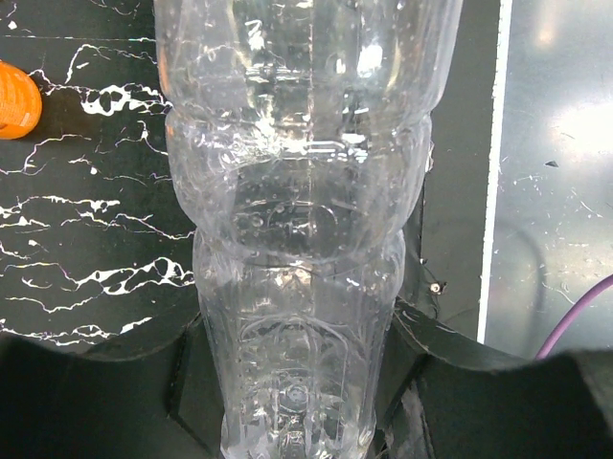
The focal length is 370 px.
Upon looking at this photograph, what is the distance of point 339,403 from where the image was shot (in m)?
0.096

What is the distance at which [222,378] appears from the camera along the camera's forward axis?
0.317 ft

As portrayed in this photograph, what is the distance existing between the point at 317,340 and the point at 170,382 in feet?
0.107

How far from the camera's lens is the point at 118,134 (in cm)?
33.2

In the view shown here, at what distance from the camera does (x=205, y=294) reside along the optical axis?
0.292ft

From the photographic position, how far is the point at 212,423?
3.74 inches

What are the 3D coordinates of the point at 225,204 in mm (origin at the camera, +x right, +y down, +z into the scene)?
(-17, -6, 76)

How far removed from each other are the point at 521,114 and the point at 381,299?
0.328 meters

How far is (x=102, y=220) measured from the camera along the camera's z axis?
1.123ft

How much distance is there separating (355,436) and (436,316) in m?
0.275

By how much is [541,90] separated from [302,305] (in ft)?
1.164

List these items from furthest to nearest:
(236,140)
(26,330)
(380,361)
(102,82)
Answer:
(26,330) > (102,82) > (380,361) > (236,140)

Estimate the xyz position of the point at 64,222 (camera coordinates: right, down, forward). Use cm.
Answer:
(-22.5, -1.0, 34.2)

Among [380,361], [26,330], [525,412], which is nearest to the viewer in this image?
[525,412]

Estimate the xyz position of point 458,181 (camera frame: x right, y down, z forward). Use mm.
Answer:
(137, -47, 339)

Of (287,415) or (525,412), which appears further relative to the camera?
(287,415)

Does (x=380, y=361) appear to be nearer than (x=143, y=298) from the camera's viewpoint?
Yes

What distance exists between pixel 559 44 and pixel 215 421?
0.398 meters

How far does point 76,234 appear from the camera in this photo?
1.128ft

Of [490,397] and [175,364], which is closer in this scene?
[490,397]

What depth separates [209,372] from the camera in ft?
0.303

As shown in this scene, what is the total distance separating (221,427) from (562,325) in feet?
1.170

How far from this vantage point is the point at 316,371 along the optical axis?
91mm
